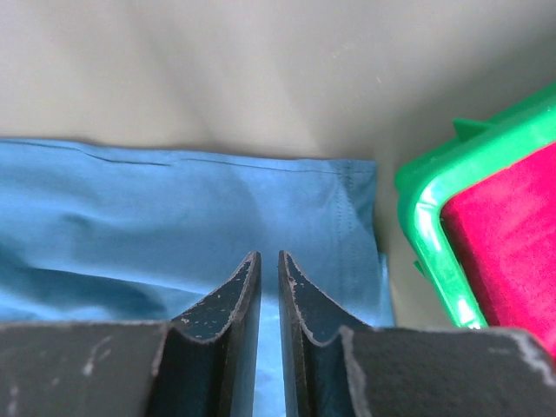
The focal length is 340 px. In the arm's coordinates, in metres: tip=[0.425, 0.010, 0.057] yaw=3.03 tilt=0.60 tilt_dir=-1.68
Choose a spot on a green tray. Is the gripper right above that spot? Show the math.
Green tray: at (485, 148)
Going straight down, the gripper lands at: (270, 230)
Error right in the picture ≈ 0.074 m
Error up in the picture ≈ 0.051 m
Picture right, in the arm's axes = (cos(yaw), sin(yaw)) = (cos(3.03), sin(3.03)) = (-0.994, 0.111)
Picture up, in the arm's axes = (-sin(yaw), cos(yaw)) = (-0.111, -0.994)
Move = error right × picture right + error up × picture up = 0.074 × (-0.994, 0.111) + 0.051 × (-0.111, -0.994) = (-0.079, -0.042) m
Goal = tip + move = (0.425, 0.010) + (-0.079, -0.042) = (0.346, -0.032) m
Distance to move = √((-0.079)² + (-0.042)²) = 0.089 m
Lined up (within 0.02 m)? 0.089 ≥ 0.02, so no
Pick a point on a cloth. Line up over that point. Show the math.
Cloth: at (115, 234)
Going straight down, the gripper lands at: (270, 230)
Error right in the picture ≈ -0.082 m
Error up in the picture ≈ -0.001 m
Picture right, in the arm's axes = (cos(yaw), sin(yaw)) = (cos(3.03), sin(3.03)) = (-0.994, 0.111)
Picture up, in the arm's axes = (-sin(yaw), cos(yaw)) = (-0.111, -0.994)
Move = error right × picture right + error up × picture up = -0.082 × (-0.994, 0.111) + (-0.001) × (-0.111, -0.994) = (0.082, -0.008) m
Goal = tip + move = (0.425, 0.010) + (0.082, -0.008) = (0.507, 0.002) m
Distance to move = √(0.082² + (-0.008)²) = 0.082 m
Lined up before moving (within 0.02 m)? 0.082 ≥ 0.02, so no
